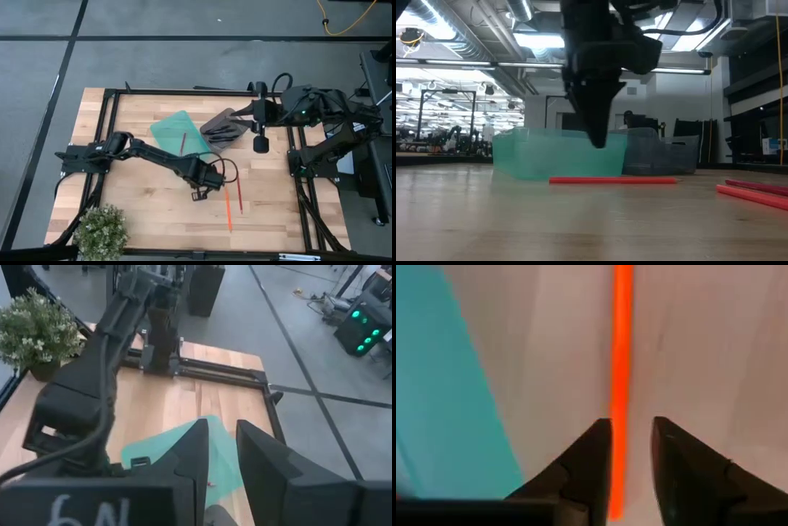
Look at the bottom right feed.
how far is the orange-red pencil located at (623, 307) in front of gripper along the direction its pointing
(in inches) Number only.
2.0

